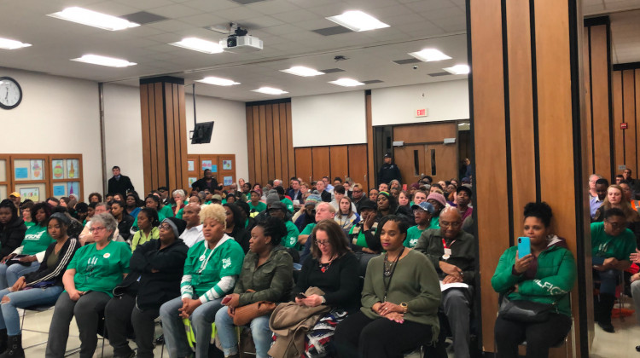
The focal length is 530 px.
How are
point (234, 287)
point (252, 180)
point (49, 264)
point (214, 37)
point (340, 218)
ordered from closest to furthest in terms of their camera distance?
point (234, 287) → point (49, 264) → point (340, 218) → point (214, 37) → point (252, 180)

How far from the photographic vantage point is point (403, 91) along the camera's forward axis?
16094 mm

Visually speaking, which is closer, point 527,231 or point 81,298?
point 527,231

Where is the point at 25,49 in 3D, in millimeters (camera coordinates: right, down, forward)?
(-5492, -2424, 9812)

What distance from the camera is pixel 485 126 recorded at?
12.9 ft

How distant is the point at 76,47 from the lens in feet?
32.3

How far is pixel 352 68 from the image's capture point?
13117 millimetres

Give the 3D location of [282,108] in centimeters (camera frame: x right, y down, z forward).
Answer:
(-131, -243, 1816)

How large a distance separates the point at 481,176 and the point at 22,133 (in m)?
11.1

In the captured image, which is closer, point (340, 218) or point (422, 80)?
point (340, 218)

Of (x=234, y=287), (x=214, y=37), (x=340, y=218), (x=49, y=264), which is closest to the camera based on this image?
(x=234, y=287)

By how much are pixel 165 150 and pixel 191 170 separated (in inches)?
116

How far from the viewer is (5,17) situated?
26.0 ft

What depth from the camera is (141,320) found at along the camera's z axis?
4.35 m

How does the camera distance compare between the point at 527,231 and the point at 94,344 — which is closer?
the point at 527,231

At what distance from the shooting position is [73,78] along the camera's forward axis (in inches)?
511

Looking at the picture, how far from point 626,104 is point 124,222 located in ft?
42.1

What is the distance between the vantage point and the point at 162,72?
498 inches

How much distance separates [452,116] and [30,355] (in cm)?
1290

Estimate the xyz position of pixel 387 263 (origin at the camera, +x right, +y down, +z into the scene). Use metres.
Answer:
(0.48, 0.60, 3.72)

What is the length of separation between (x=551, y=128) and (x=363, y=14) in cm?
552

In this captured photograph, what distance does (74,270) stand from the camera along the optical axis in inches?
189

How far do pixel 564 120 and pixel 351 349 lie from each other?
2.14 meters
